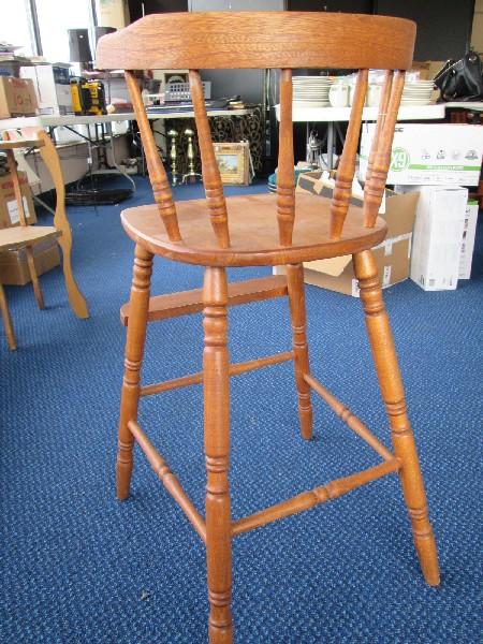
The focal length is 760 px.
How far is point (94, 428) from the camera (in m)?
1.809
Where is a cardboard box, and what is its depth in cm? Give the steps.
Location: (382, 252)
Opposite edges: (278, 274), (413, 221)
Span in pixels = sqrt((413 - 278)^2 + (274 - 221)^2) = 145 px
Real span: about 47.8 cm
Distance = focal length * real span / span in pixels = 760 * 47.8 / 145 = 250.5 cm
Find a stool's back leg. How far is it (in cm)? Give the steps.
Location: (398, 414)
Opposite edges: (363, 253), (434, 585)
Span in pixels = sqrt((434 - 363)^2 + (585 - 253)^2) = 340 px
Real span: about 58.9 cm
Distance = focal length * real span / span in pixels = 760 * 58.9 / 340 = 131.7 cm
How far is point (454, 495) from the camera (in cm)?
158.4
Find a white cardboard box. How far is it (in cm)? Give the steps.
Location: (437, 236)
Opposite edges: (434, 290), (441, 186)
Span in pixels = sqrt((441 - 434)^2 + (290 - 186)^2) = 104 px
Real span: about 34.0 cm
Distance = focal length * real span / span in pixels = 760 * 34.0 / 104 = 248.5 cm
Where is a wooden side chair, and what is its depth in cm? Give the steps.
Location: (264, 248)
Opposite edges: (230, 639), (260, 12)
Span in pixels = sqrt((260 - 230)^2 + (639 - 12)^2) = 628 px
Real span: about 100.5 cm
Distance = focal length * real span / span in pixels = 760 * 100.5 / 628 = 121.6 cm
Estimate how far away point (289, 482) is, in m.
1.626
